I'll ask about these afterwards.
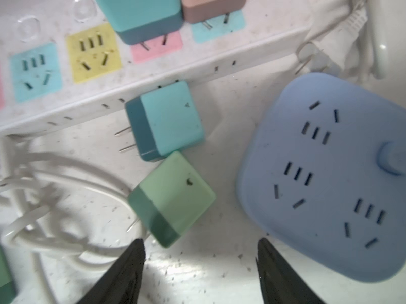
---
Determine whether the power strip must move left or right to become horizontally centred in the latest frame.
right

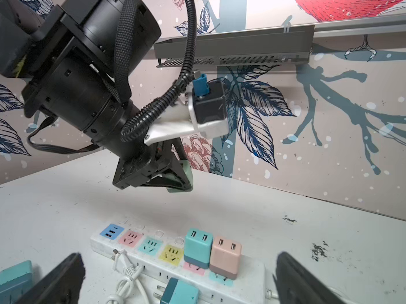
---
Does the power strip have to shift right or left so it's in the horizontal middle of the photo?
right

